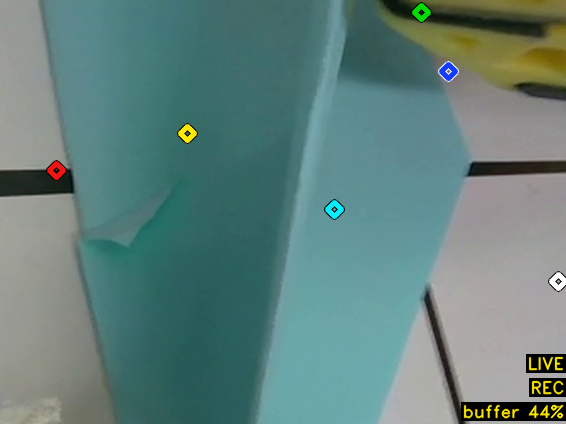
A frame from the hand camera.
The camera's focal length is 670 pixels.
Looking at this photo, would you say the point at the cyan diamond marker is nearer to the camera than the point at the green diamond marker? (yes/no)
no
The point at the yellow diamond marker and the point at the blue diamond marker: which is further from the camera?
In this photo, of the point at the yellow diamond marker and the point at the blue diamond marker, the more distant one is the point at the blue diamond marker.
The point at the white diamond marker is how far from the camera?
From the viewpoint of this photo, the point at the white diamond marker is 189 millimeters away.
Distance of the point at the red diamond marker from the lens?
The scene depth at the point at the red diamond marker is 100 millimeters.
